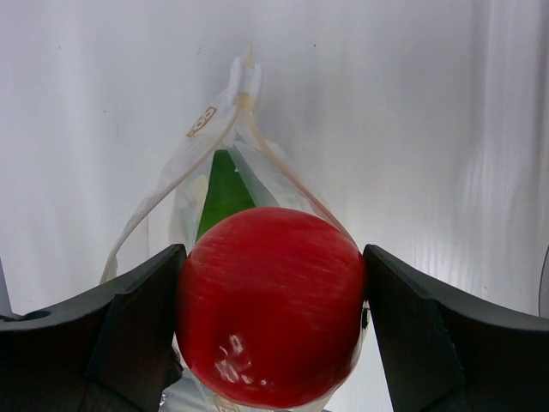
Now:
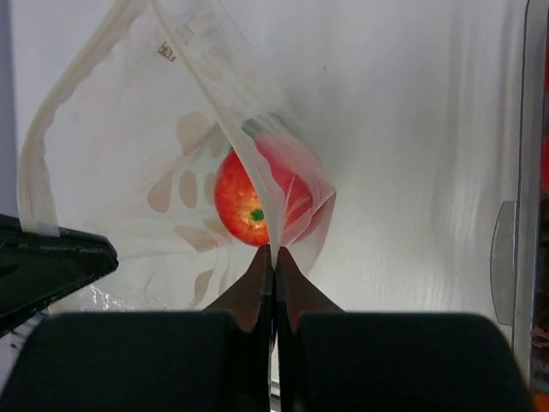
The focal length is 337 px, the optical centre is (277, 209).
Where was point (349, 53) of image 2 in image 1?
[343, 26]
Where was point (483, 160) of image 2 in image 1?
[516, 153]
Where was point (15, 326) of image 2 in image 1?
moved
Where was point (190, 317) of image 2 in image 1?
on the gripper
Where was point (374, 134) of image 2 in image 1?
[379, 126]
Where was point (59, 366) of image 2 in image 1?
on the gripper
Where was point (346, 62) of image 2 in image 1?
[340, 37]
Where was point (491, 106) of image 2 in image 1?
[528, 84]
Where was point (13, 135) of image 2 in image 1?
out of view
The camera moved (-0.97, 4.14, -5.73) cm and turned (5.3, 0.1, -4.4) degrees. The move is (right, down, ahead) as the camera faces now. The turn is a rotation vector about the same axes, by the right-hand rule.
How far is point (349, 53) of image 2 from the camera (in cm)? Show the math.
In image 1: (343, 26)
Lens distortion: small
Corrected for the turn = (343, 26) rotated by (-5.3, -0.1, 4.4) degrees = (352, 70)
Shift in y = 70 - 53 = 17 px
Pixels from centre = 70 - 209 = -139 px
Depth = (focal length * move down - pixels from centre * move ahead) / shift = (337 * 4.14 - (-139) * (-5.73)) / 17 = (1395.18 - 796.47) / 17 = 598.71 / 17 = 35.2 cm
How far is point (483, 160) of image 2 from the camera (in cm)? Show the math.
In image 1: (516, 153)
Lens distortion: small
Corrected for the turn = (516, 153) rotated by (-5.3, -0.1, 4.4) degrees = (515, 203)
Shift in y = 203 - 160 = 43 px
Pixels from centre = 203 - 209 = -6 px
Depth = (focal length * move down - pixels from centre * move ahead) / shift = (337 * 4.14 - (-6) * (-5.73)) / 43 = (1395.18 - 34.38) / 43 = 1360.8 / 43 = 31.6 cm
